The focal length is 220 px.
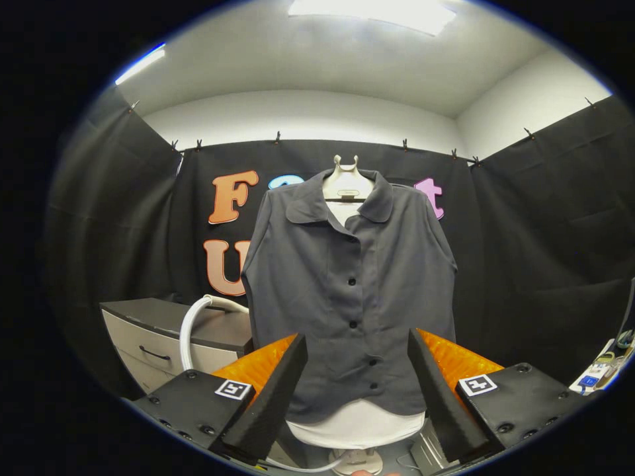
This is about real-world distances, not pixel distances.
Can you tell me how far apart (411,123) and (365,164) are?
1.323 meters

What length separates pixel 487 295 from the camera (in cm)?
91.0

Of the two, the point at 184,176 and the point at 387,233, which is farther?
the point at 184,176

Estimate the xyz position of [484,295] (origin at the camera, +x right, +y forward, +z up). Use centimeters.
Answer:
(92.5, 91.2, -37.5)

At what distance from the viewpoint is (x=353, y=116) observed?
5.814 ft

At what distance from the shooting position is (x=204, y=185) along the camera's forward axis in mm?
1134

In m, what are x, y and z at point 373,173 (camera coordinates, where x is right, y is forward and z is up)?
(0.131, 0.497, 0.183)

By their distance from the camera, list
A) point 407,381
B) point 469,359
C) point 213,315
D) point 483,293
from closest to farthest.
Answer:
point 469,359 → point 407,381 → point 213,315 → point 483,293

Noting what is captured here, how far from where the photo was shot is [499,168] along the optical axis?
97.8 cm

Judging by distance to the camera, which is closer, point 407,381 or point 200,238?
point 407,381

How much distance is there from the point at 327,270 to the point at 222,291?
80.4cm

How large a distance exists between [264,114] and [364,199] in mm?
1831

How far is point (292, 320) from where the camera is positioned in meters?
0.385

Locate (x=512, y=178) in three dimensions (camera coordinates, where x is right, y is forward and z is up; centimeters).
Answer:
(115.2, 87.1, 44.7)

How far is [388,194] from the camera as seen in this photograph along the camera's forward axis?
46.0cm

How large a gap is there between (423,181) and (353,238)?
967 millimetres

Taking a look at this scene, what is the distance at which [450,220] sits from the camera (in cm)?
105.2

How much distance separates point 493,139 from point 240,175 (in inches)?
89.57

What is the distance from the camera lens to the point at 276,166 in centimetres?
117.6

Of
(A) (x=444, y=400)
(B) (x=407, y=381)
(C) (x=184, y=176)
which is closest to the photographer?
(A) (x=444, y=400)

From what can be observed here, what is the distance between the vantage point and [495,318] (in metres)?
0.816

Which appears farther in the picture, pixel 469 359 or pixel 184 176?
pixel 184 176

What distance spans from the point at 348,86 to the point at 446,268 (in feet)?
8.201
